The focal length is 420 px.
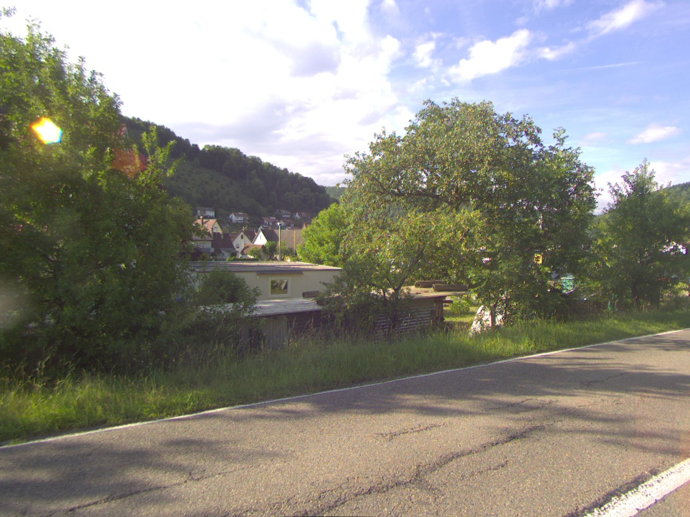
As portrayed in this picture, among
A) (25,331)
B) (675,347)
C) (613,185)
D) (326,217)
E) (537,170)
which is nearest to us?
(25,331)

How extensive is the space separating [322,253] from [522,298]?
31030 millimetres

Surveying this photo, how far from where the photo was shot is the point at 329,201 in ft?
150

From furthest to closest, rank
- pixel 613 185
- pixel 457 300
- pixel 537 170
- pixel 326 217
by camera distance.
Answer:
pixel 326 217 > pixel 457 300 > pixel 613 185 > pixel 537 170

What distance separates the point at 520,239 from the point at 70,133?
33.8 ft

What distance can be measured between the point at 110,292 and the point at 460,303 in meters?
19.4

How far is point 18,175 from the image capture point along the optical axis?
5534mm

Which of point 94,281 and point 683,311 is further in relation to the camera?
point 683,311

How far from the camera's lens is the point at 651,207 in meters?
15.8

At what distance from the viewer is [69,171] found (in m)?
5.49

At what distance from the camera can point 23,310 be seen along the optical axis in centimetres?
512

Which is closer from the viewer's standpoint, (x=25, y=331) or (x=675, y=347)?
(x=25, y=331)

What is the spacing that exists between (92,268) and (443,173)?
28.4 ft

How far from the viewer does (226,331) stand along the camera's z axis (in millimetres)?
7719

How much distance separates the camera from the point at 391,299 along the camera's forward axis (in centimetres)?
982

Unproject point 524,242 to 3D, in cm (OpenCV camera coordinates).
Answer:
(554, -46, 1333)

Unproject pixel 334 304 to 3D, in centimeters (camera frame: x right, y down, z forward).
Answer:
(-23, 91, 867)

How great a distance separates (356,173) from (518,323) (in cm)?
564

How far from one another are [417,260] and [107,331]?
6404 millimetres

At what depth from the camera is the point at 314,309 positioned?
926 cm

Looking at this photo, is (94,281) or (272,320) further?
(272,320)

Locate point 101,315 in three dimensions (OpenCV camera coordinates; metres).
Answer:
(-3.17, 0.71, 5.41)

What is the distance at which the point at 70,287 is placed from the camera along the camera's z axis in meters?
5.19
